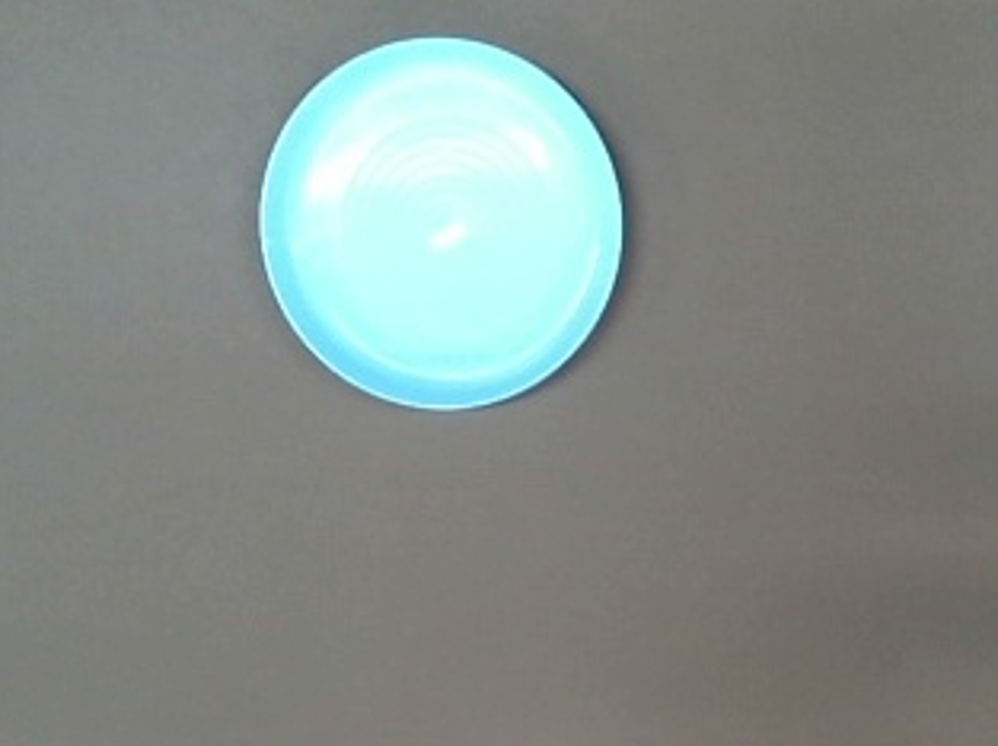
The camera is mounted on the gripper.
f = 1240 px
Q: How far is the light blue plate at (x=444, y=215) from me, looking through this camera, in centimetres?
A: 62.7 cm
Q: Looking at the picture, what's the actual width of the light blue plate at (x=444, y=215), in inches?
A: 7.2 in
